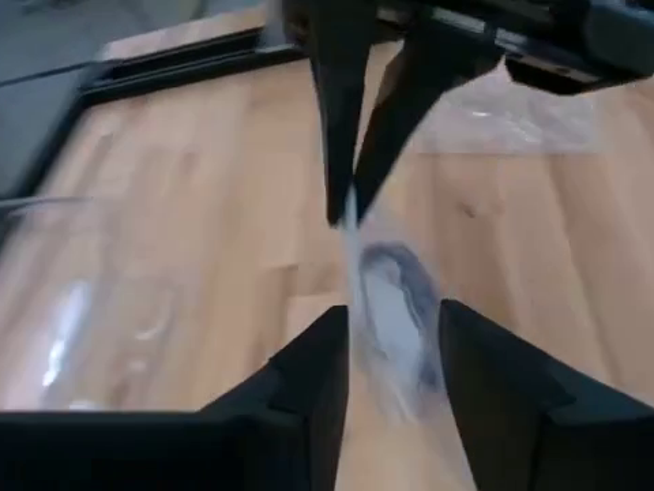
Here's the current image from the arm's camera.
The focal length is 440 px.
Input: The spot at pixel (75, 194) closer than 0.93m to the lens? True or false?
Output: true
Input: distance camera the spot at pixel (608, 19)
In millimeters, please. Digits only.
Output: 136
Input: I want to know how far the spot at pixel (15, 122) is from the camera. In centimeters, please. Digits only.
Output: 268.4
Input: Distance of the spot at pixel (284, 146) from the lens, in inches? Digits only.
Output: 19.2
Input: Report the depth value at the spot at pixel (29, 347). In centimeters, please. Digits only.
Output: 42.2
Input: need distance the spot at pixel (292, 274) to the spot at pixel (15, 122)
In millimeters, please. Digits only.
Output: 3005
